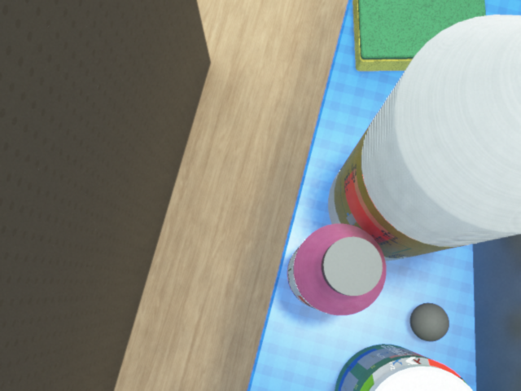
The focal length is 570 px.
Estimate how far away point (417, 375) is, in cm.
32.6
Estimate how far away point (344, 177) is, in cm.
36.2
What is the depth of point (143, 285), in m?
1.278
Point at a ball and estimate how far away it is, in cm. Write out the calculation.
Pixel: (429, 322)
Edge pixels: (415, 308), (443, 336)
Apparent size = √((443 - 415)² + (336 - 308)²) = 40 px
Physical size ≈ 2.7 cm
Depth = focal length · physical size / apparent size = 570 · 2.7 / 40 = 38.5 cm
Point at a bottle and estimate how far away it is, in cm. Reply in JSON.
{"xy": [339, 270], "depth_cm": 29.3}
